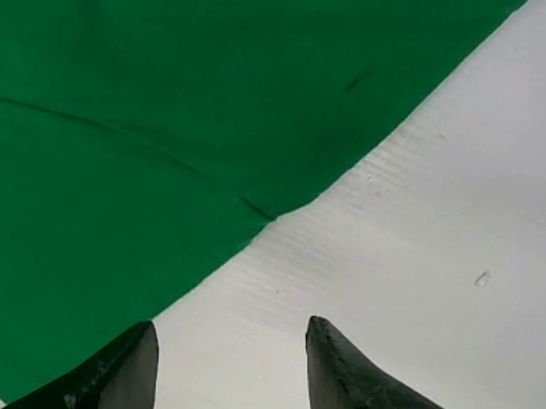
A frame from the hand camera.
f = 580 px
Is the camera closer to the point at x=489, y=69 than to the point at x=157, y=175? yes
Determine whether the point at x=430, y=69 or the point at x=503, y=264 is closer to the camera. the point at x=430, y=69
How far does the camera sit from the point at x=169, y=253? around 0.217m
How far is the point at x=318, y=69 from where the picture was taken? around 0.175m
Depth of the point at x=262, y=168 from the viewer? around 0.194m
